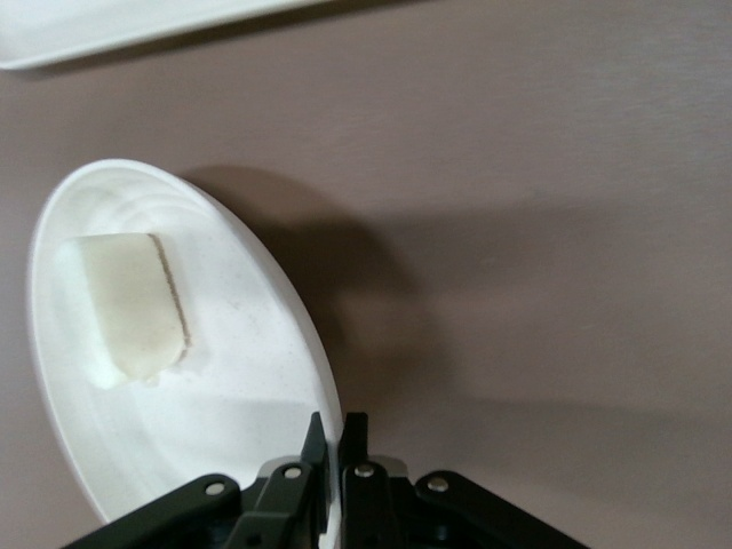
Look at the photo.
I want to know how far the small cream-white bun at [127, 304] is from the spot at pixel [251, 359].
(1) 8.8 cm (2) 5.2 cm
2
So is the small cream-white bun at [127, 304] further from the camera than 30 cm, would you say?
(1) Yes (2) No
2
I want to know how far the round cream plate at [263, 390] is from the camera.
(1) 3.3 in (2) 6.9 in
2
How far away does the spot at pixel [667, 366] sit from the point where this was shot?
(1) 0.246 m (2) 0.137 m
2
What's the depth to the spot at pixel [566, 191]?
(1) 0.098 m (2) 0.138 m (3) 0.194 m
2
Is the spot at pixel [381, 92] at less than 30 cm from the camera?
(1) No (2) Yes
2
